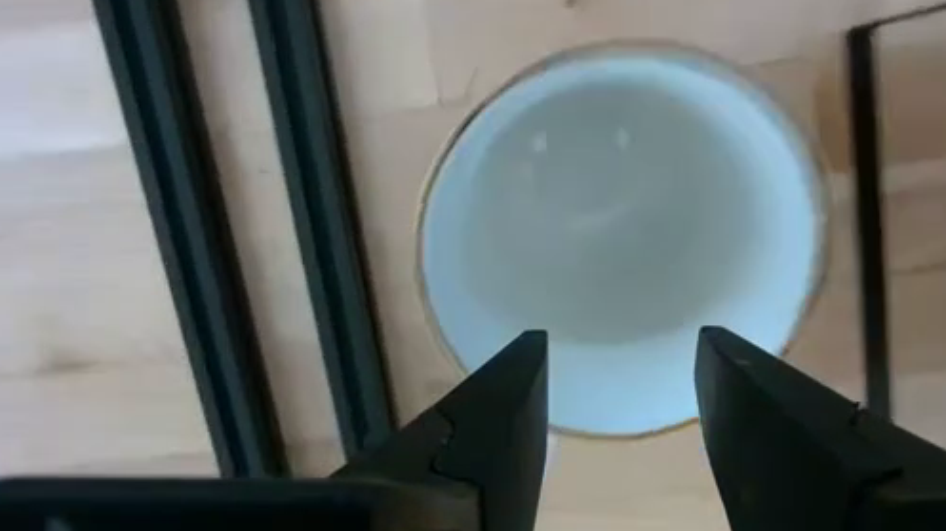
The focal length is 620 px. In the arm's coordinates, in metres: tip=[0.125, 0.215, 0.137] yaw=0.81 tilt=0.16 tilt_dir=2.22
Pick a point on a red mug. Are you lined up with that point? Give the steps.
Red mug: pixel (625, 233)
Spot straight below the gripper: (570, 233)
Offset right in the image: about 0.021 m
Offset up in the image: about 0.001 m
Image right, in the arm's axes = (cos(yaw), sin(yaw)) = (cos(0.81), sin(0.81)) = (0.689, 0.724)
Image up, in the arm's axes = (-sin(yaw), cos(yaw)) = (-0.724, 0.689)
Move = offset right * image right + offset up * image up = 0.021 * (0.689, 0.724) + 0.001 * (-0.724, 0.689) = (0.014, 0.016) m
Goal = tip + move = (0.125, 0.215) + (0.014, 0.016) = (0.139, 0.231) m
Length of the move = sqrt(0.014^2 + 0.016^2) = 0.021 m
Lined up (within 0.02 m)? 0.021 >= 0.02, so no
